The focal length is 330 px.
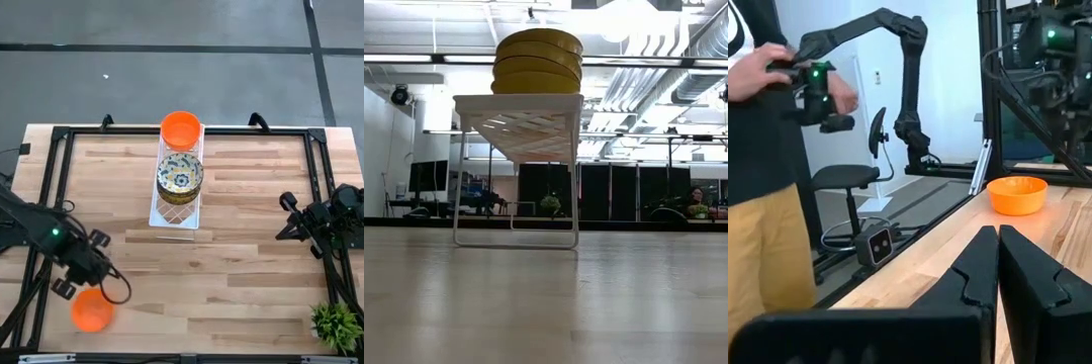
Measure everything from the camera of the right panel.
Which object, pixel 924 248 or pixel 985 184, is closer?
pixel 924 248

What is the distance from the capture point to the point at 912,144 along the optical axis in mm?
954

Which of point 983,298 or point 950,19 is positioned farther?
point 950,19

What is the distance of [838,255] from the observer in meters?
2.22

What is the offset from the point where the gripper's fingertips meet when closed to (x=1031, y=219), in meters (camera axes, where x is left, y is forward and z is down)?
(-0.193, 0.467, 0.049)

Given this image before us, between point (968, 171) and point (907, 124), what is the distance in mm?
218

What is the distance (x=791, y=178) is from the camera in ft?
2.40

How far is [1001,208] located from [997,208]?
11 millimetres

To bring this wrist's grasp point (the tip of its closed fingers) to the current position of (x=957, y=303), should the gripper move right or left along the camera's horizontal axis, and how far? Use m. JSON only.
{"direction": "left", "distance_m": 0.022}

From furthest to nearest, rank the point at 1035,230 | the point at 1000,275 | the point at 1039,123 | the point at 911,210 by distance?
the point at 911,210 > the point at 1039,123 > the point at 1035,230 > the point at 1000,275

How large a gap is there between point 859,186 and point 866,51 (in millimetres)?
1311

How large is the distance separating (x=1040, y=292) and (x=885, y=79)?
9.697 feet

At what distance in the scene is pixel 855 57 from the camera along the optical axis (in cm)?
267.2

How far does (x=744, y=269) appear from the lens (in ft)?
2.08

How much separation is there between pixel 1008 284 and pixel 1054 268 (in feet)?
0.05

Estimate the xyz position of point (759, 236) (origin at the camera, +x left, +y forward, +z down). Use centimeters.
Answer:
(27.0, 65.9, 10.0)

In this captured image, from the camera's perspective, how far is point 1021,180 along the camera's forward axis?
665 mm

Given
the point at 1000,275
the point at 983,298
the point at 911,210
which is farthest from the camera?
the point at 911,210

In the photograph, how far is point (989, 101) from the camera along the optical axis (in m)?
0.77

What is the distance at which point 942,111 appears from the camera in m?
3.24

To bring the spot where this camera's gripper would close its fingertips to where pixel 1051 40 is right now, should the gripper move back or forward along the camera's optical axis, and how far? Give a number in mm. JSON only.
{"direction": "forward", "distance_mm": 351}

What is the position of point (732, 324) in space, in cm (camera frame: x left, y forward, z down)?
(29.9, 62.3, 24.7)

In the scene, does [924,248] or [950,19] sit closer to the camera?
[924,248]

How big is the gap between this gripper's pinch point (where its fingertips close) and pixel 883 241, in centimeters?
39.7

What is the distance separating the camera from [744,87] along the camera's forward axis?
58.5cm

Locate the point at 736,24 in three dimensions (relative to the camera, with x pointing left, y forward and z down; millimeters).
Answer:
(288, 615, -267)

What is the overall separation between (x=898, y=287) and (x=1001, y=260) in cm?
38.0
